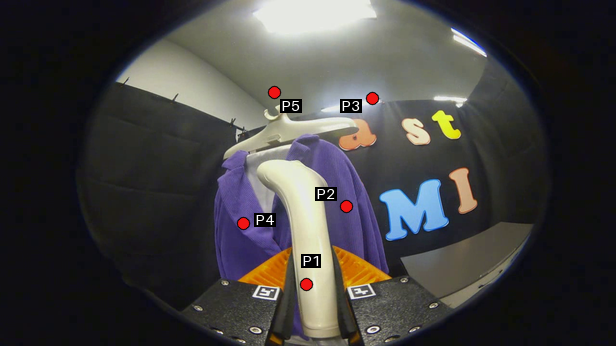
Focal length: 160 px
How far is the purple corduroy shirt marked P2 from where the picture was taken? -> Roughly 255 mm
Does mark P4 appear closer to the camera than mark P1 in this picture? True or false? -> False
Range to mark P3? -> Roughly 1977 mm
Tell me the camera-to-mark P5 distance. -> Roughly 1858 mm
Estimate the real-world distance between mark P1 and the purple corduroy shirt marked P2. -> Roughly 190 mm
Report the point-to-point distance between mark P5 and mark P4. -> Roughly 2192 mm
